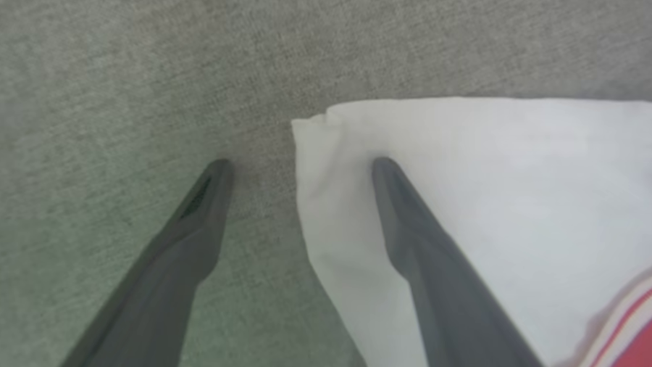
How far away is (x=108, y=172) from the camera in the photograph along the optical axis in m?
0.097

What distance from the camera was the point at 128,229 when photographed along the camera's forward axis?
3.96 inches

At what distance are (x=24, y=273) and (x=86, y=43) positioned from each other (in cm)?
6.7

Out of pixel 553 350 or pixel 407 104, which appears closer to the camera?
pixel 407 104

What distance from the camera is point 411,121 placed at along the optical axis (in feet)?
0.350

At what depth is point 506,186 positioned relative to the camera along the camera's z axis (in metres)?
0.113

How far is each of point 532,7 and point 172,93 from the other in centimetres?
11.3

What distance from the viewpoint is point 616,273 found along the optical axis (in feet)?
0.416

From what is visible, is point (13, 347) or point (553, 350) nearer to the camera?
point (13, 347)

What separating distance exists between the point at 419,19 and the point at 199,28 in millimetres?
64

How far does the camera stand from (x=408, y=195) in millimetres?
90

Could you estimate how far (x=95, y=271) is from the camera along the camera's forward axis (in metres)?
0.101

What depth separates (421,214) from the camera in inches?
3.35

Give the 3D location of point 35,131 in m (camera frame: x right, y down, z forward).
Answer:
(-0.079, -0.014, 0.093)

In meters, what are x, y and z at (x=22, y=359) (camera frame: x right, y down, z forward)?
(-0.088, 0.051, 0.103)

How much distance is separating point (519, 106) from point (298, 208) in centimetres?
7.6

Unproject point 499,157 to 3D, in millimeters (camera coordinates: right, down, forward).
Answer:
(54, -8, 111)

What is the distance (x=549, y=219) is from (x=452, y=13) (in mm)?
73

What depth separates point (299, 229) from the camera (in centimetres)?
10.7

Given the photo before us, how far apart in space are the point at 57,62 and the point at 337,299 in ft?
0.344

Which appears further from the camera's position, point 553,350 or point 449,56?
point 553,350
